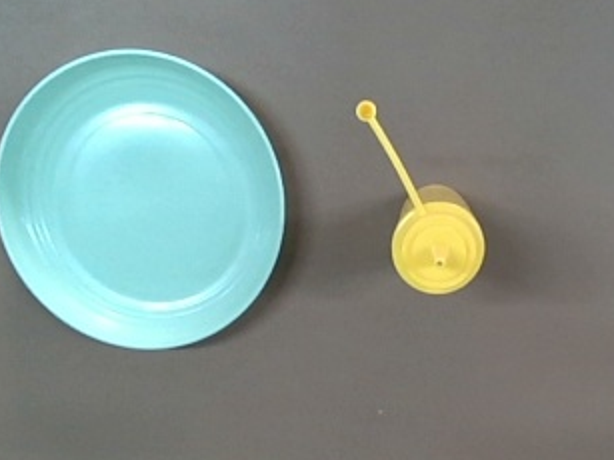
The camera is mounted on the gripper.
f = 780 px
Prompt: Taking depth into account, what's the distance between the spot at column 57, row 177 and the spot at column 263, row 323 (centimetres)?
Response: 17.4

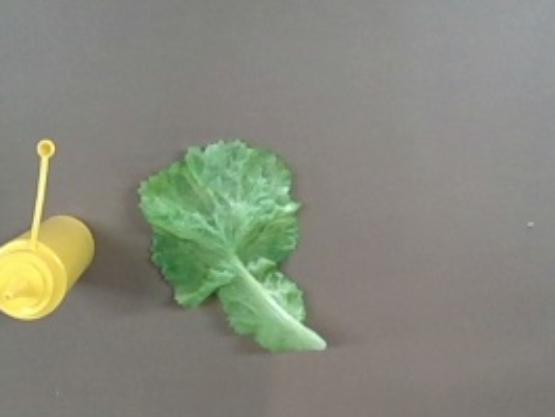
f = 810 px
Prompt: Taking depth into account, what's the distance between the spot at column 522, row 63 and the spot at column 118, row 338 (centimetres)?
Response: 36.0

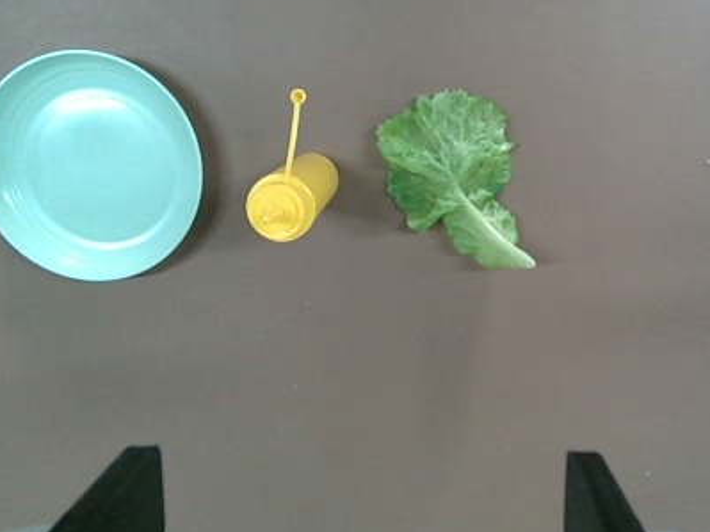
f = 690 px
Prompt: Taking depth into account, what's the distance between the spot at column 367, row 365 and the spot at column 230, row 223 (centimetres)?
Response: 18.3

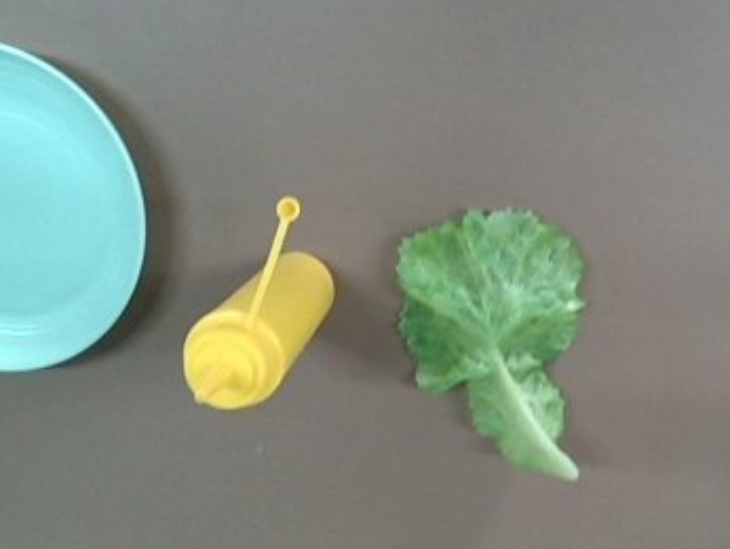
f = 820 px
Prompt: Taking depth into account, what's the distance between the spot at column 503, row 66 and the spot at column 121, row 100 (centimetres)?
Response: 22.8

